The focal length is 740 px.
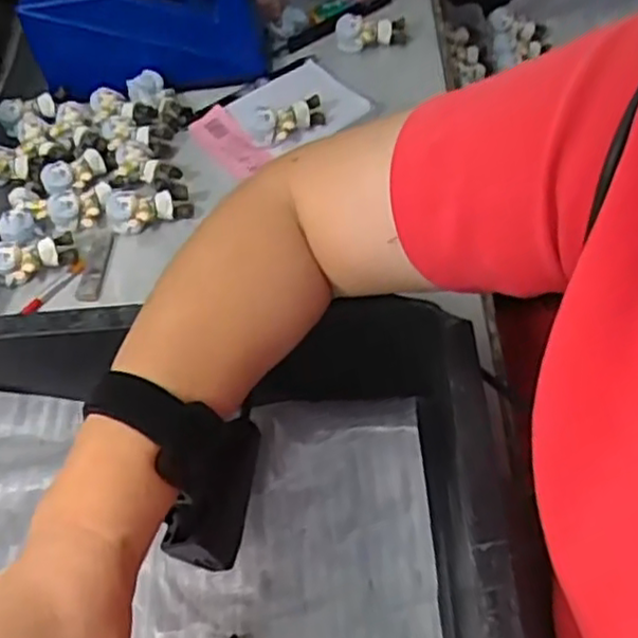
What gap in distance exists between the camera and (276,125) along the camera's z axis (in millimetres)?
580

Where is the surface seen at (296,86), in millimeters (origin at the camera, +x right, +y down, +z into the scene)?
(-19, -196, 621)

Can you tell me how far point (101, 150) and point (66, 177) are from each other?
0.04 m

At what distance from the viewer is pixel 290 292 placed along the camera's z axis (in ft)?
1.16

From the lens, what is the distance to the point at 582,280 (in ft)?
0.83

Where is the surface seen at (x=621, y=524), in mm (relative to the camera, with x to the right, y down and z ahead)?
(106, 72, 260)

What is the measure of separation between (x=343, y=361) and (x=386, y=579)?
12.2 cm

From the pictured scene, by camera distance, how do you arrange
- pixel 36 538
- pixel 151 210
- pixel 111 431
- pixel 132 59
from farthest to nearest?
pixel 132 59 > pixel 151 210 > pixel 111 431 > pixel 36 538

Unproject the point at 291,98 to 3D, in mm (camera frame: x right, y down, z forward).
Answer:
(-23, -182, 611)

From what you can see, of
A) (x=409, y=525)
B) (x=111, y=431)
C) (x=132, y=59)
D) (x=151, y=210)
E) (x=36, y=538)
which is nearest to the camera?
(x=36, y=538)

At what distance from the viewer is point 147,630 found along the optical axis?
1.328ft

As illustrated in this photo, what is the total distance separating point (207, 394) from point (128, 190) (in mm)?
303

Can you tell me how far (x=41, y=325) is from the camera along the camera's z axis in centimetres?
42.9

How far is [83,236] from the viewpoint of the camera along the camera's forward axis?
22.91 inches

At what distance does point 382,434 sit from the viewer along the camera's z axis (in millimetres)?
397

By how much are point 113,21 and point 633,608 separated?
565 mm

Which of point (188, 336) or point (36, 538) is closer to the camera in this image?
point (36, 538)

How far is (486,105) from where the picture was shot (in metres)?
0.30

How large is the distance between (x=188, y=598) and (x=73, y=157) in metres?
0.38

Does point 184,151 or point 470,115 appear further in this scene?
point 184,151

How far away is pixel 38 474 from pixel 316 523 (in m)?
0.16

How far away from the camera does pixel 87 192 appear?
1.917 feet

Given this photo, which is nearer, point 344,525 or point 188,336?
point 188,336
